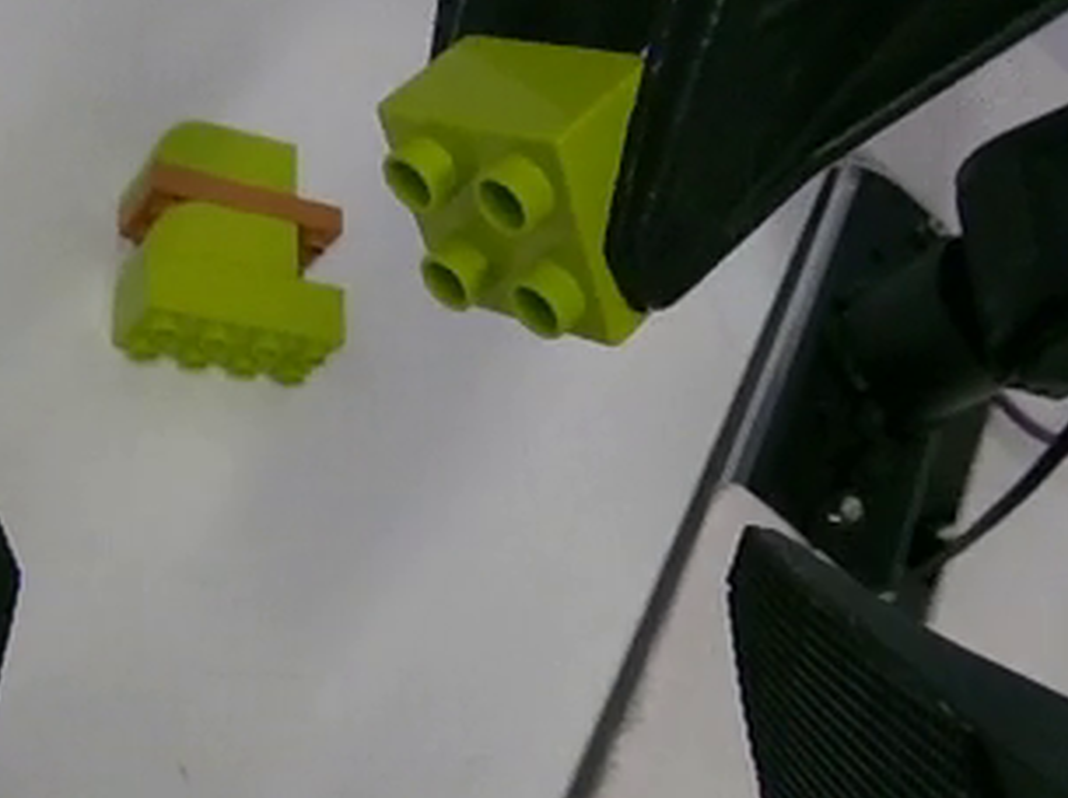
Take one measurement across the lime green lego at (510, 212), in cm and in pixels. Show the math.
Real span ≈ 3.5 cm
Edges: (508, 43), (512, 316)
Apparent span = √((512 - 508)² + (316 - 43)²) = 273 px
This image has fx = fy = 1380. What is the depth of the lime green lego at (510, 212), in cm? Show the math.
Distance = focal length · real span / apparent span = 1380 · 3.5 / 273 = 17.7 cm
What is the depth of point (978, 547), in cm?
58.6
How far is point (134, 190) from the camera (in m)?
0.42
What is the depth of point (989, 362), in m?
0.51
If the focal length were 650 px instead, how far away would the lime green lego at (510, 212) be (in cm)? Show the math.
Distance = focal length · real span / apparent span = 650 · 3.5 / 273 = 8.3 cm
